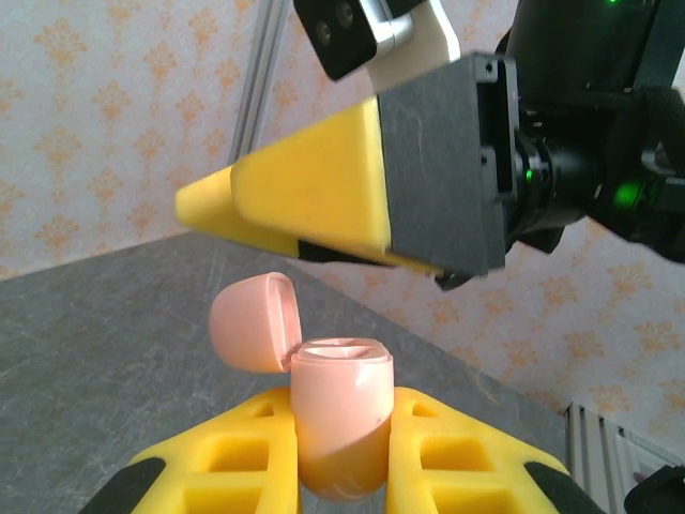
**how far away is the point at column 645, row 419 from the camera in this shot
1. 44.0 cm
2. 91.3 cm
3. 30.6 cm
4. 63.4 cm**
4

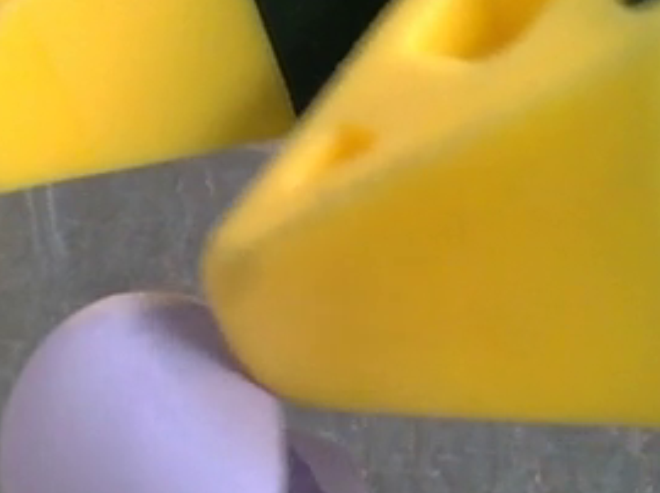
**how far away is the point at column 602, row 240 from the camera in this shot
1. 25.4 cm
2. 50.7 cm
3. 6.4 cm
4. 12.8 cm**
3

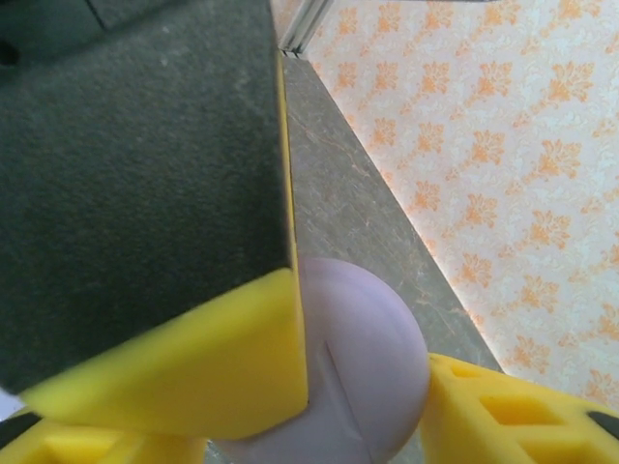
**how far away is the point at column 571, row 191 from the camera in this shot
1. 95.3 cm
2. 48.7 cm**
2

